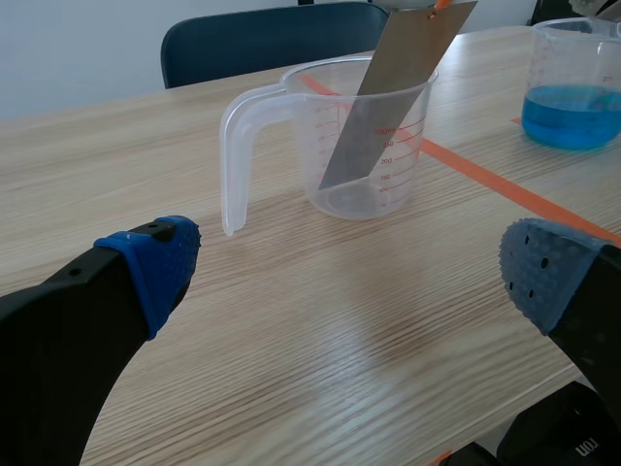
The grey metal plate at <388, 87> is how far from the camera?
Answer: 19.8 cm
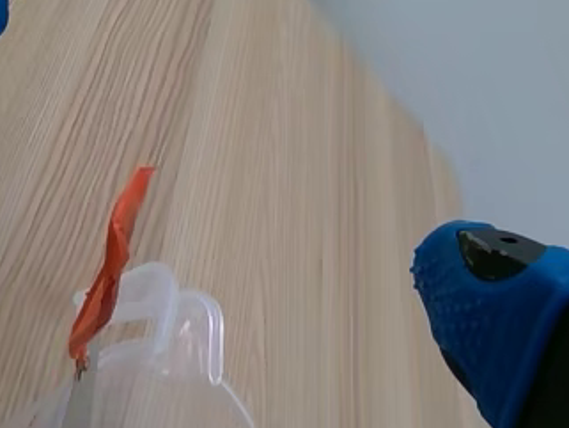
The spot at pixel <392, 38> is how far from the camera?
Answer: 106.9 cm
